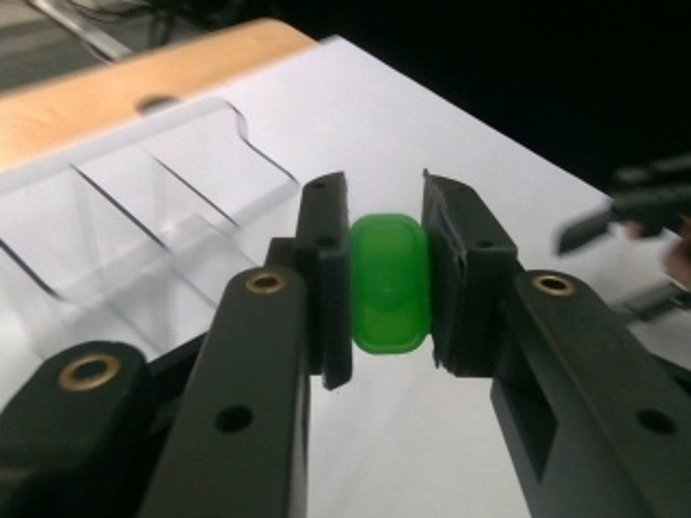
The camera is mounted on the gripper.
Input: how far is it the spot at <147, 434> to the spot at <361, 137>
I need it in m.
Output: About 0.405 m.
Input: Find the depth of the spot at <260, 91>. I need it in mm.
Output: About 448 mm.
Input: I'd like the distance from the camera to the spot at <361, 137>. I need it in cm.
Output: About 44.2 cm.
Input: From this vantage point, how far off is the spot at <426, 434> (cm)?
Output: About 26.2 cm.
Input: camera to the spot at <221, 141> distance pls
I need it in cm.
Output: About 28.7 cm.
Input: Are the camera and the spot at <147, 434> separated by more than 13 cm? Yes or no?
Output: No.
